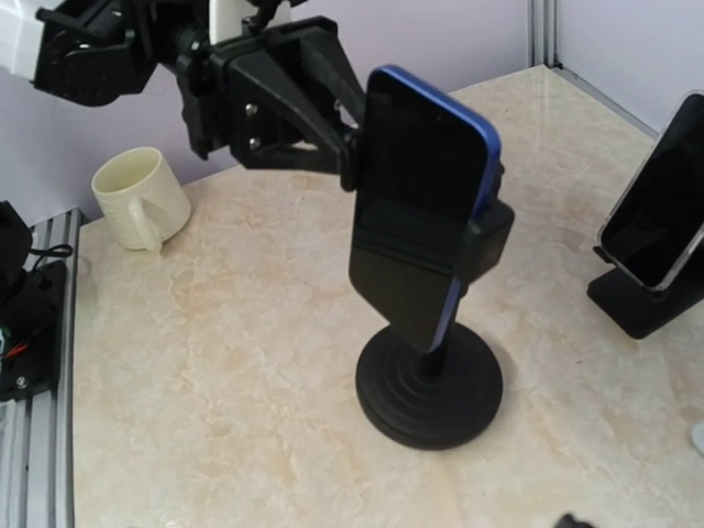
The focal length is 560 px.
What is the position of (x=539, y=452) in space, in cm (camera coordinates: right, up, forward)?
(14.1, -13.8, 38.7)

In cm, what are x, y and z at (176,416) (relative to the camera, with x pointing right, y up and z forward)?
(-14.9, -13.3, 47.1)

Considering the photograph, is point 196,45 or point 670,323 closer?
point 196,45

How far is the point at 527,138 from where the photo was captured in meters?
0.662

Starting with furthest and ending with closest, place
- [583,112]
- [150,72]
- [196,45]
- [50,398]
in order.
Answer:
[583,112]
[50,398]
[150,72]
[196,45]

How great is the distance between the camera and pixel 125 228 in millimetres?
620

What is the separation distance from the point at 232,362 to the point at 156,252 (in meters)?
0.210

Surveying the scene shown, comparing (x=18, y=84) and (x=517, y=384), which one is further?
(x=18, y=84)

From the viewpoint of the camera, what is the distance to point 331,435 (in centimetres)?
43.2

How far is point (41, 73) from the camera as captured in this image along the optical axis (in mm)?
342

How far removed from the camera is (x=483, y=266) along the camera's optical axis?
0.806 feet

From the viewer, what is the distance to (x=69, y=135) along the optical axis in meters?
0.689

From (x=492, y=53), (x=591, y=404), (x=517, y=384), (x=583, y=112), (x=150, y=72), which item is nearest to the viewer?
(x=150, y=72)

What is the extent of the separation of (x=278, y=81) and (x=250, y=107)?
0.024 meters

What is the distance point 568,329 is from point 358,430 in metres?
0.197

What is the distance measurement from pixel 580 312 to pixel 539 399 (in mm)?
96

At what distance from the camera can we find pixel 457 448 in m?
0.404

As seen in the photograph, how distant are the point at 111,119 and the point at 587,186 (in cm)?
59.3

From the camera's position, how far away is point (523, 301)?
48.8cm

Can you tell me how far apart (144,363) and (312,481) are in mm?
216

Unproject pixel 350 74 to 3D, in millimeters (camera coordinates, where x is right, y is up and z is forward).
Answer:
(2, 102, 291)

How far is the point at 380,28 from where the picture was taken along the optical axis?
2.394 feet

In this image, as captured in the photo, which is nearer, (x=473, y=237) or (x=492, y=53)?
(x=473, y=237)
